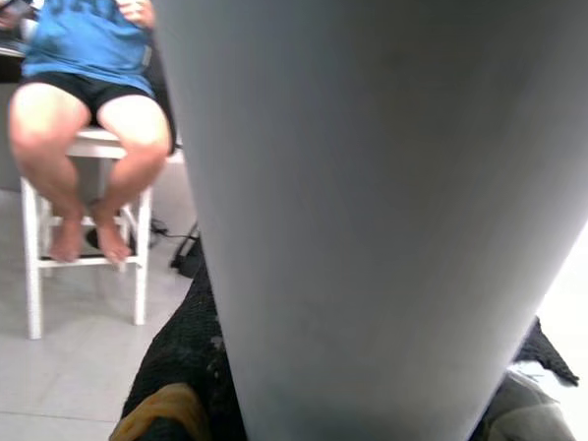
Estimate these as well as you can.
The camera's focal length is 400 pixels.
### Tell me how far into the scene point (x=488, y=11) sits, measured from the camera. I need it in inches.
1.1 inches

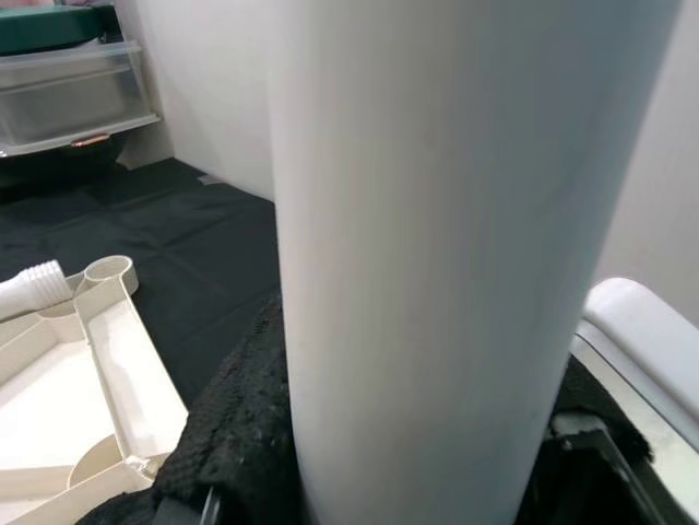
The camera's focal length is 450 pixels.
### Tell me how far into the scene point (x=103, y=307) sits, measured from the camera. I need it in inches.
18.7 inches

